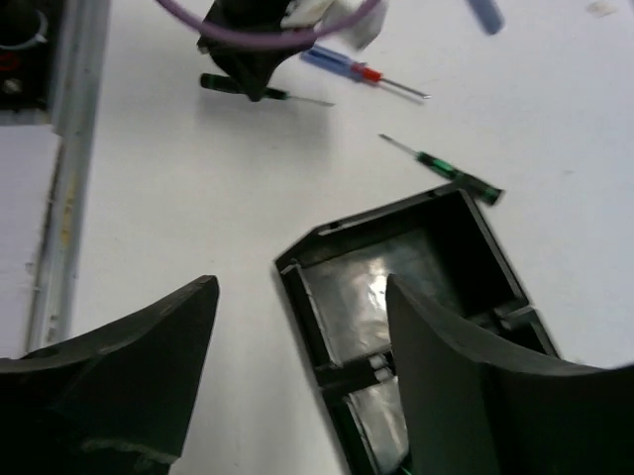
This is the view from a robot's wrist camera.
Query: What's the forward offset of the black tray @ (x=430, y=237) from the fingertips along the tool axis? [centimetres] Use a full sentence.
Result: To be level with the black tray @ (x=430, y=237), the gripper must still advance 17.7 centimetres.
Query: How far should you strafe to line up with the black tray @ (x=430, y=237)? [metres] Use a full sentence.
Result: The left/right displacement of the black tray @ (x=430, y=237) relative to the tool tip is 0.122 metres to the right.
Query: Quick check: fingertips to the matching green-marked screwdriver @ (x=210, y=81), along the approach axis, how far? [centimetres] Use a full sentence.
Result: The forward offset of the matching green-marked screwdriver @ (x=210, y=81) from the gripper's fingertips along the gripper's axis is 34.8 centimetres.
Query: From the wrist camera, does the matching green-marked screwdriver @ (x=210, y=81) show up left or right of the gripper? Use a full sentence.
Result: Relative to the gripper, the matching green-marked screwdriver @ (x=210, y=81) is on the left.
